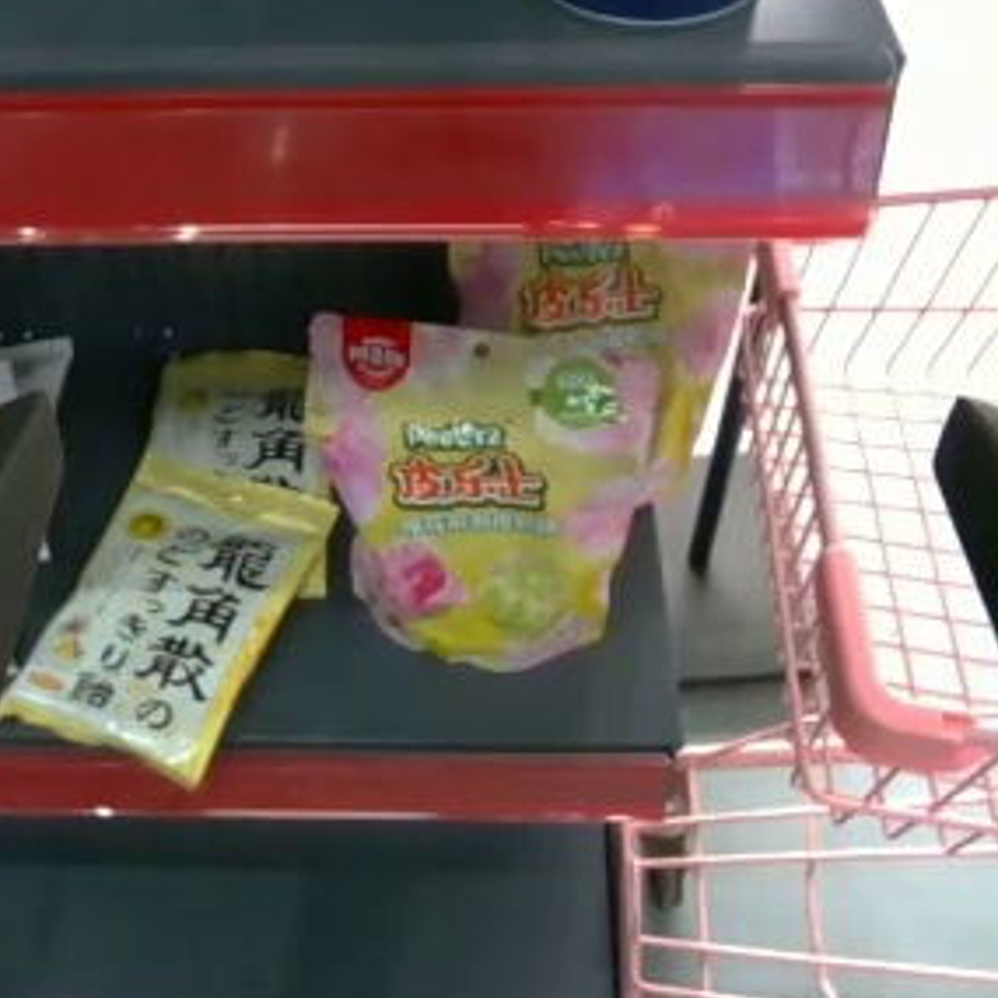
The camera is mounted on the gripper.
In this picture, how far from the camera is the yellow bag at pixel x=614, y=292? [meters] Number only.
0.652
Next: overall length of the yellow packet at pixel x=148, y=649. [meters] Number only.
0.182
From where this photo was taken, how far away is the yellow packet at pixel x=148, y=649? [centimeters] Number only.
65.0
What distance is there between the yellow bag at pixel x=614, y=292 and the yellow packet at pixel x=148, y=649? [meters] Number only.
0.330
